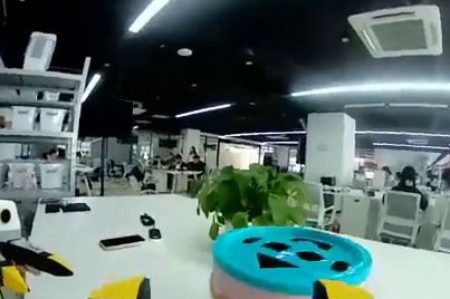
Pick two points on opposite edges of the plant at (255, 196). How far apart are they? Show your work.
True size ≈ 34.2 cm
Endpoints: (197, 206), (306, 188)
Size in pixels = sqrt((306 - 197)^2 + (206 - 188)^2) = 110 px
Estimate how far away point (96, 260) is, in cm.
58.1
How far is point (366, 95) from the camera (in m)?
3.74
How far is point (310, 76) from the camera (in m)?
3.44
